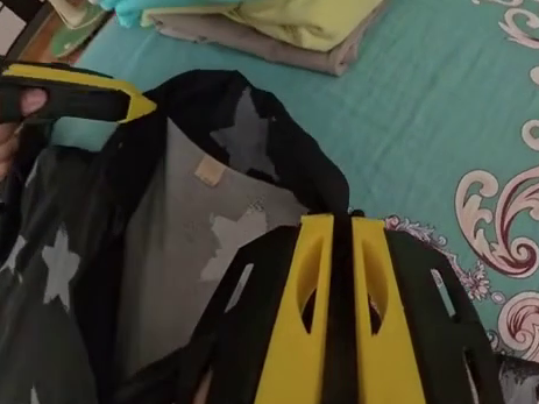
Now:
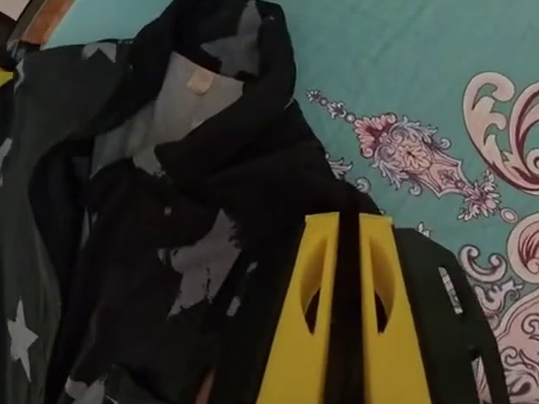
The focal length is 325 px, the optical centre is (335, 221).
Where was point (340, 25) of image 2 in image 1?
[342, 129]
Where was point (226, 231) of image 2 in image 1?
hidden
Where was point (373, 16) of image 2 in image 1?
[371, 120]
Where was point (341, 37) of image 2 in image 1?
[344, 142]
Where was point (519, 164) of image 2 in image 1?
[505, 253]
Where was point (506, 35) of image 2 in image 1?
[490, 133]
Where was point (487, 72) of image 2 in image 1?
[474, 171]
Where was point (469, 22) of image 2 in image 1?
[457, 123]
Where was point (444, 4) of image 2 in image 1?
[433, 104]
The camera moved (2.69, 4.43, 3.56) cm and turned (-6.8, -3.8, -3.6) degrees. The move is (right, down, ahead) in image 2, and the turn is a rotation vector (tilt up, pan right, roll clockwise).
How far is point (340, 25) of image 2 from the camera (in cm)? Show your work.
Match in image 1: (342, 129)
Lens distortion: too large to triangulate
Depth ≈ 23.7 cm
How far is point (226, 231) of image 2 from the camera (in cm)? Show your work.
Match in image 1: hidden, so can't triangulate
Depth ≈ 22.1 cm
